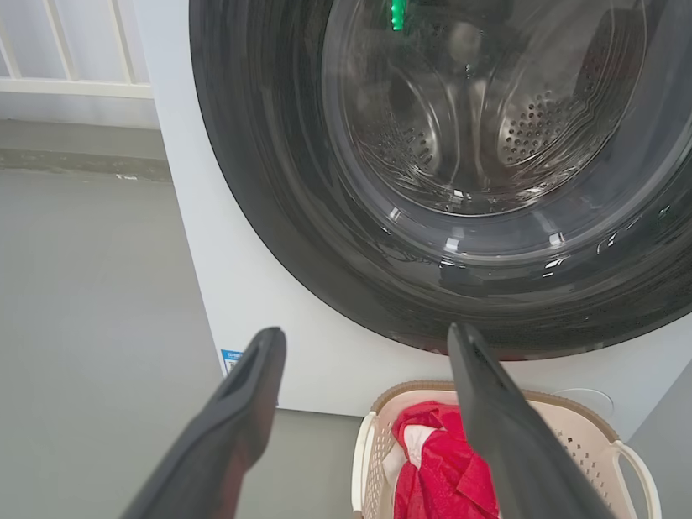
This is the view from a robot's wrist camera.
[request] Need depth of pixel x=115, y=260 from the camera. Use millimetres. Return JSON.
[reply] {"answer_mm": 875}
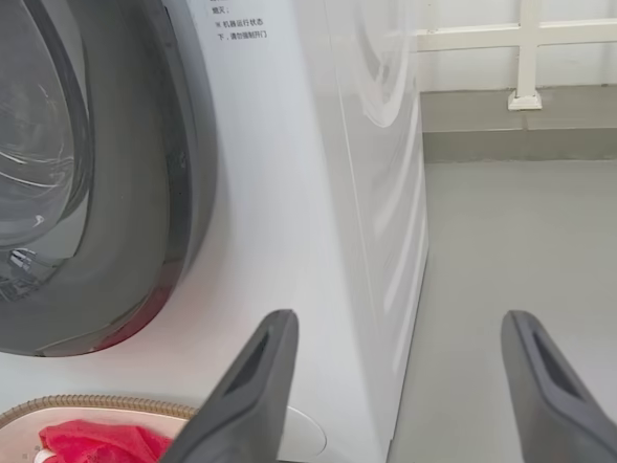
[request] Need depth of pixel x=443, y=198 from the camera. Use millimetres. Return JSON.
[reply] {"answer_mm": 1096}
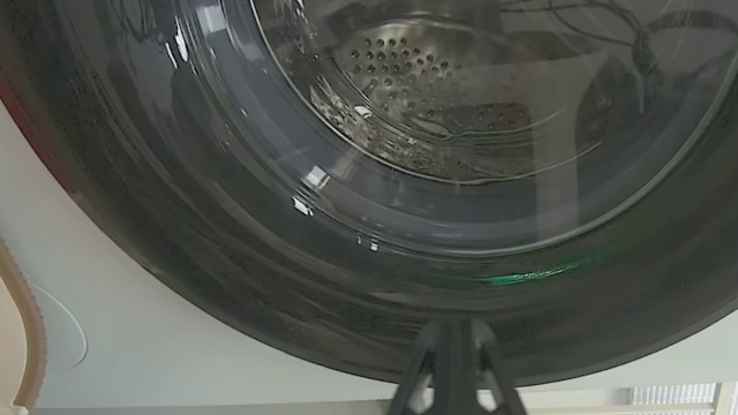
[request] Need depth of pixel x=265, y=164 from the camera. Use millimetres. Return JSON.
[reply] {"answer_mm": 405}
